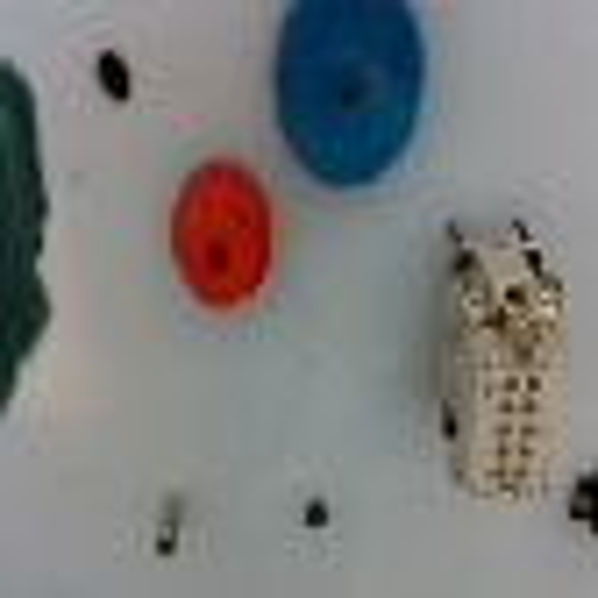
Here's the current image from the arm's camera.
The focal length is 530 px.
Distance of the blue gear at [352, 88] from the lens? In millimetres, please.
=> 283mm
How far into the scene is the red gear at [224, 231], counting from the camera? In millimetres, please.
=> 321mm
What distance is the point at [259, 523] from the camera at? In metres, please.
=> 0.410m
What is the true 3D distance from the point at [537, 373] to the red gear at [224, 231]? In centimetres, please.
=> 19.5cm
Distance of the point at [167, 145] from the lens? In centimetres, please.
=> 33.4cm
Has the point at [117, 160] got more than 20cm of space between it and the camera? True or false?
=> true
